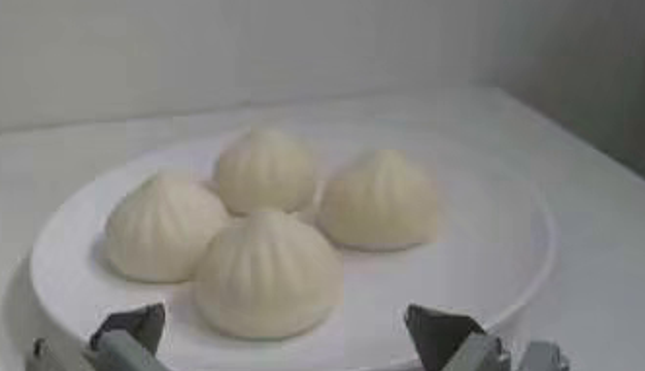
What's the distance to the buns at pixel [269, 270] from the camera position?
roughly 31.3 cm
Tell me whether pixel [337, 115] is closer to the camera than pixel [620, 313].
no
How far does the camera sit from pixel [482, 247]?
roughly 40.1 cm
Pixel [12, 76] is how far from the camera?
roughly 64.6 cm
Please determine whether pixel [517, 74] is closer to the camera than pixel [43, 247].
no
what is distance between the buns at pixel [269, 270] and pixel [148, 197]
roughly 10.2 cm
